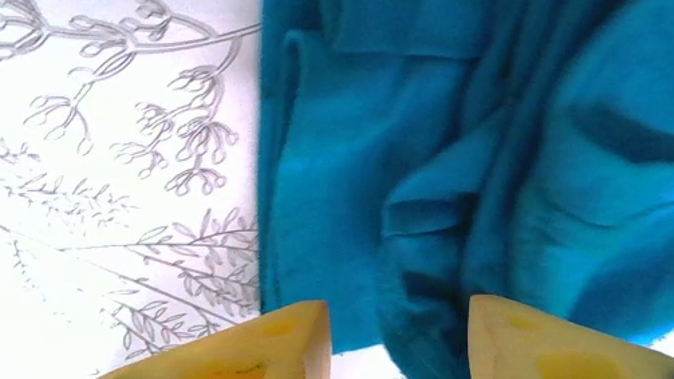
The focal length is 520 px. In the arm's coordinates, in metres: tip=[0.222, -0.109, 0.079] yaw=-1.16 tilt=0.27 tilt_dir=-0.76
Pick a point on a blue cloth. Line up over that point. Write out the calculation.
Blue cloth: at (539, 59)
Spot straight below the gripper: (346, 187)
Error right in the image ~ 0.050 m
Error up in the image ~ 0.036 m
Image right, in the arm's axes = (cos(yaw), sin(yaw)) = (cos(-1.16), sin(-1.16)) = (0.399, -0.917)
Image up, in the arm's axes = (-sin(yaw), cos(yaw)) = (0.917, 0.399)
Move = error right * image right + error up * image up = 0.050 * (0.399, -0.917) + 0.036 * (0.917, 0.399) = (0.053, -0.031) m
Target = tip + move = (0.222, -0.109) + (0.053, -0.031) = (0.275, -0.140) m
Distance to move = sqrt(0.053**2 + (-0.031)**2) = 0.061 m
Lined up already (within 0.02 m)? 0.061 >= 0.02, so no
